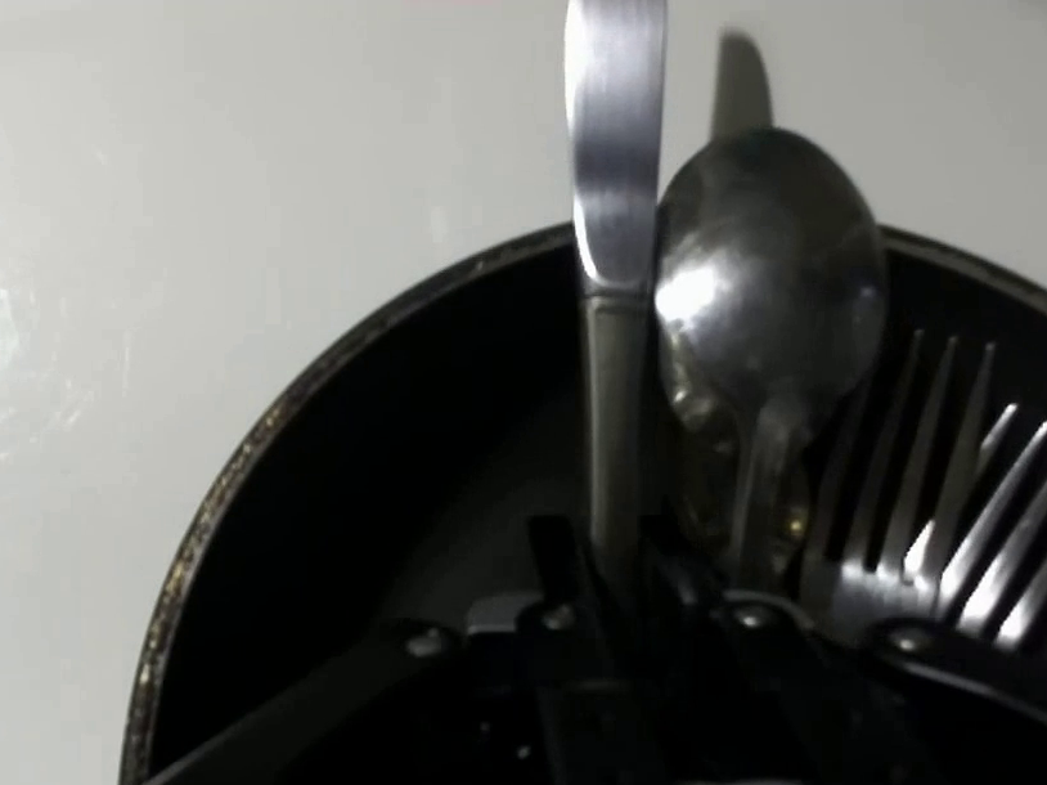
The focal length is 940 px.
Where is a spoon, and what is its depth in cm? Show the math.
Location: (771, 256)
Edge pixels: (660, 352), (870, 364)
Size in pixels = √((870 − 660)² + (364 − 352)²) = 210 px
Real size ≈ 3.8 cm
Distance = focal length × real size / size in pixels = 940 × 3.8 / 210 = 17.0 cm
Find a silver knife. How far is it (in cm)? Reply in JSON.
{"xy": [616, 192], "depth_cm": 15.8}
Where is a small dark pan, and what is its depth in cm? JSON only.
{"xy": [225, 496], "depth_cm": 15.5}
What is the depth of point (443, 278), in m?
0.167
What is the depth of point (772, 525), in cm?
17.3
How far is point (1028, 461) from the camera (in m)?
0.178
